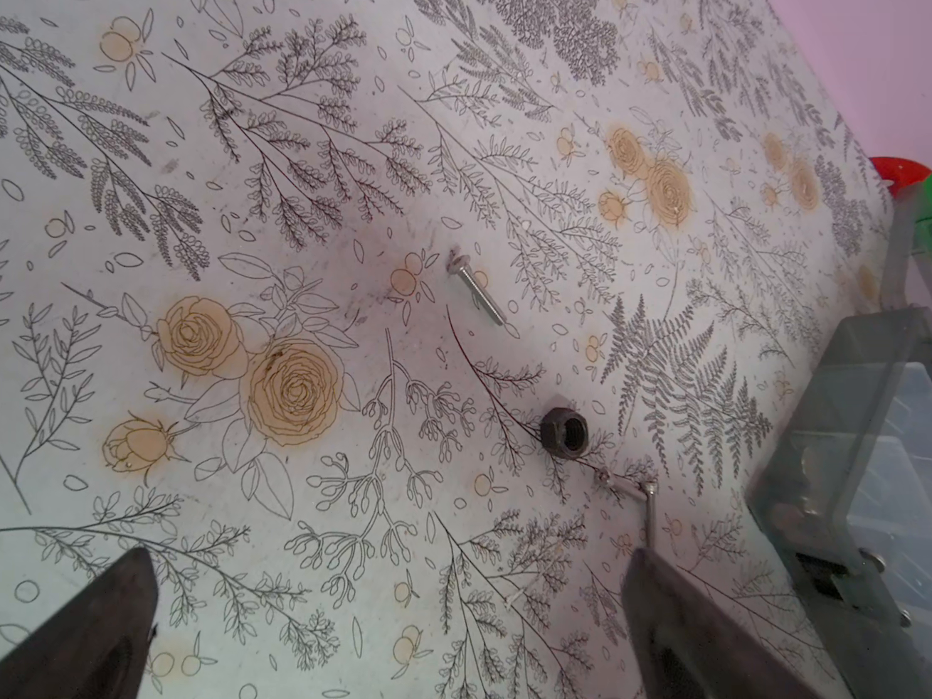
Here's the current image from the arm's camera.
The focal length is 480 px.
Do you need to move left to be aligned with the black nut? -> no
Compute the distance along the gripper's forward axis from the finger tips to the silver screw at (x=457, y=267). Tell me briefly. -> Close to 5.6 inches.
Could you work out how far sideways the hand must move to line up with the silver screw at (x=457, y=267)? Tell me briefly. -> Should be 1.1 inches to the right.
